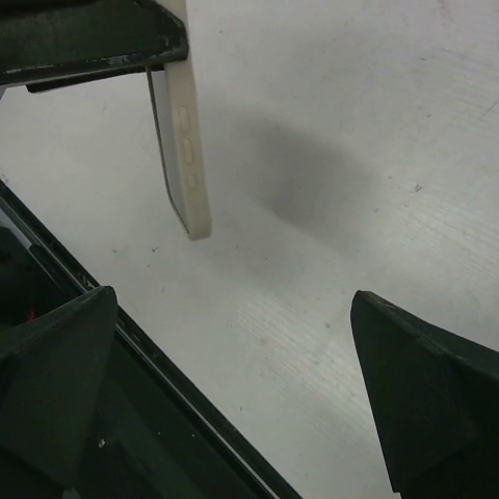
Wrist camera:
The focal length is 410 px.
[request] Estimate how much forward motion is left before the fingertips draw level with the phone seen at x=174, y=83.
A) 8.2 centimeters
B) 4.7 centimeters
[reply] A)
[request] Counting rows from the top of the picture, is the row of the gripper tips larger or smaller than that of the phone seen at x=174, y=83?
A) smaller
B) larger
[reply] B)
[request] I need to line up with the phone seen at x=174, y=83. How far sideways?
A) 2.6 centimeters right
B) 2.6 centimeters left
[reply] B)
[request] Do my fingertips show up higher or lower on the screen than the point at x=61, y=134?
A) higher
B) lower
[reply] B)
